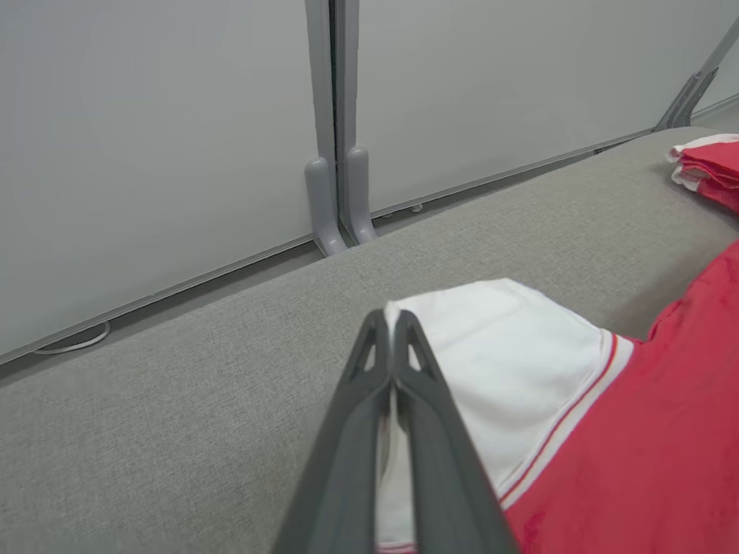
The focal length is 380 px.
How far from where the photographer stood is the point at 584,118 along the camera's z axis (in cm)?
82.7

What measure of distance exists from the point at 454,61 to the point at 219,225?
0.44 meters

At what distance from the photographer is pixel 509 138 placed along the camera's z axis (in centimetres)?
77.0

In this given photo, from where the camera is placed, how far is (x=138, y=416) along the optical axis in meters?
0.26

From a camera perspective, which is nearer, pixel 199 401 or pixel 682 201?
pixel 199 401

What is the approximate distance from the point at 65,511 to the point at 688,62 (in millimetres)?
1308

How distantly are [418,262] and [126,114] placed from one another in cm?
35.6

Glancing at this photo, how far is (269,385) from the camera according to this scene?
26.6 centimetres

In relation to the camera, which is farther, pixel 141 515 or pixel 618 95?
pixel 618 95

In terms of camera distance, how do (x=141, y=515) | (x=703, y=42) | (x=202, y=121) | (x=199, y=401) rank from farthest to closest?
1. (x=703, y=42)
2. (x=202, y=121)
3. (x=199, y=401)
4. (x=141, y=515)

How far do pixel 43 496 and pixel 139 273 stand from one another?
16.08 inches

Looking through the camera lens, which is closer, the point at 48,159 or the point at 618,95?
the point at 48,159

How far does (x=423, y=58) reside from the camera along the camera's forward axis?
21.65 inches

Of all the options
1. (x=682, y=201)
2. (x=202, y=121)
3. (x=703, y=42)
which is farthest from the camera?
(x=703, y=42)

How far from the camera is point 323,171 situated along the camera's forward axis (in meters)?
0.61

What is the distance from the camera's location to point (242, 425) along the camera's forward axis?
0.25 meters

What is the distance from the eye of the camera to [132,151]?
456 millimetres

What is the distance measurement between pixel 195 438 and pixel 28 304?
449 mm

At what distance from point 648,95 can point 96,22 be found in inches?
42.78

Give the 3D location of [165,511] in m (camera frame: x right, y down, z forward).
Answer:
(-0.119, 0.138, 0.219)

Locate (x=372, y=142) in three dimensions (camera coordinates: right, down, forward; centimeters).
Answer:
(0.7, -22.1, 62.9)

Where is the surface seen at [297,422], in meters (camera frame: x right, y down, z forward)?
(-0.047, 0.096, 0.248)

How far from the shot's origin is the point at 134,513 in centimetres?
21.9
